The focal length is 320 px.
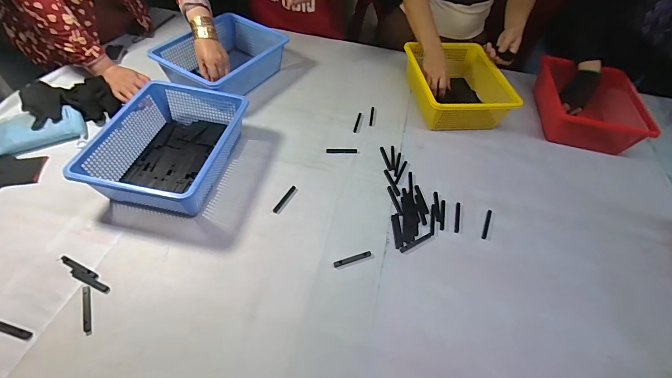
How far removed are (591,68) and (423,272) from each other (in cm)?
81.4

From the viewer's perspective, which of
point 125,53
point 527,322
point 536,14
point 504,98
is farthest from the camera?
point 536,14

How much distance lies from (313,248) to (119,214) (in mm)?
394

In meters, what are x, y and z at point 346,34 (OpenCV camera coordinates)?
(0.059, -0.878, 1.821)

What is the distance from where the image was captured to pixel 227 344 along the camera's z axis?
0.50 m

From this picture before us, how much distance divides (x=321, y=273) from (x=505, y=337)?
1.121 feet

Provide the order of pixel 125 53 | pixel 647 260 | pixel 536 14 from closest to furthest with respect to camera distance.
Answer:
pixel 647 260 < pixel 125 53 < pixel 536 14

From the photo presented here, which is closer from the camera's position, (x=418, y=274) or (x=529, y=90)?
(x=418, y=274)

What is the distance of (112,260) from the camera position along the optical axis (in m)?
0.58

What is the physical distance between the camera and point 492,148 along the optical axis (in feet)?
2.87

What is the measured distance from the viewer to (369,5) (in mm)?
1713

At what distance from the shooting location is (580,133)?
99.2 cm

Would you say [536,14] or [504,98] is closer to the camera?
[504,98]

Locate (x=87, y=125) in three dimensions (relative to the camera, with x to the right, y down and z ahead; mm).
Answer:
(-614, -156, 792)

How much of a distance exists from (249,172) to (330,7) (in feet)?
2.23

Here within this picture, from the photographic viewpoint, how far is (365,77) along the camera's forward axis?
994mm

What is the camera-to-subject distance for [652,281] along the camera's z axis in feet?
2.22

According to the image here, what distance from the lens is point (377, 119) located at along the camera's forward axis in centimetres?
88.1

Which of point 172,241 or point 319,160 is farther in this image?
point 319,160

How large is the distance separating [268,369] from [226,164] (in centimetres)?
44.0

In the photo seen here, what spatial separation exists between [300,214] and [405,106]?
48.4 centimetres

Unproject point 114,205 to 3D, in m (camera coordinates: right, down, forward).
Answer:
(-0.450, 0.033, 0.652)

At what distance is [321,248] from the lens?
627mm
